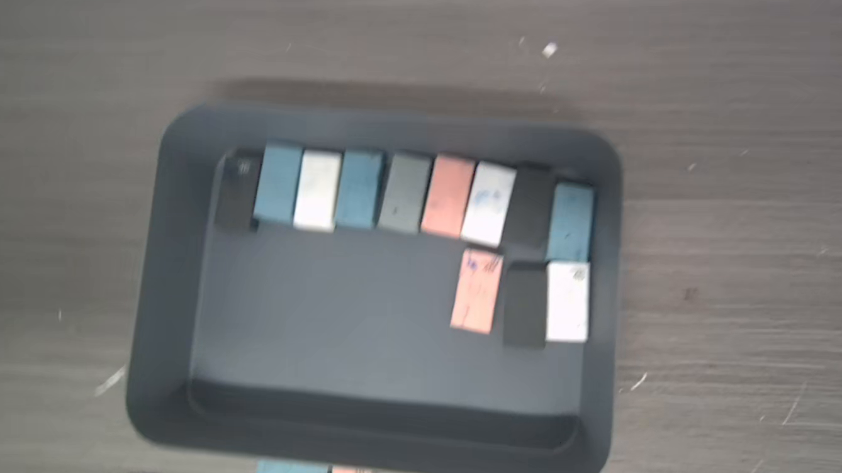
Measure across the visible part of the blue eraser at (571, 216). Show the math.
Actual span ≈ 4.5 cm
Edges: (567, 260), (575, 183)
Span in the image = √((575 - 567)² + (260 - 183)²) = 77 px
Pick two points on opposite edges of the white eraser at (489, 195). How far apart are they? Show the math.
Actual span ≈ 4.8 cm
Edges: (478, 244), (497, 164)
Span in the image = √((497 - 478)² + (244 - 164)²) = 82 px
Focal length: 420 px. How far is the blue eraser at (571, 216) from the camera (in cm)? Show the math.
Depth = focal length × actual span / span in the image = 420 × 4.5 / 77 = 24.5 cm
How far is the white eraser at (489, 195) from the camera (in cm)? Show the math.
Depth = focal length × actual span / span in the image = 420 × 4.8 / 82 = 24.6 cm
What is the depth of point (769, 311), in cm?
26.3
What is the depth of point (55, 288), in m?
0.28
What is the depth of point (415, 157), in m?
0.27
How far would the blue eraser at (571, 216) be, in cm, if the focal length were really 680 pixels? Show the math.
Depth = focal length × actual span / span in the image = 680 × 4.5 / 77 = 39.7 cm
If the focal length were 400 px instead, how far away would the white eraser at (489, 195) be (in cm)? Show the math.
Depth = focal length × actual span / span in the image = 400 × 4.8 / 82 = 23.4 cm
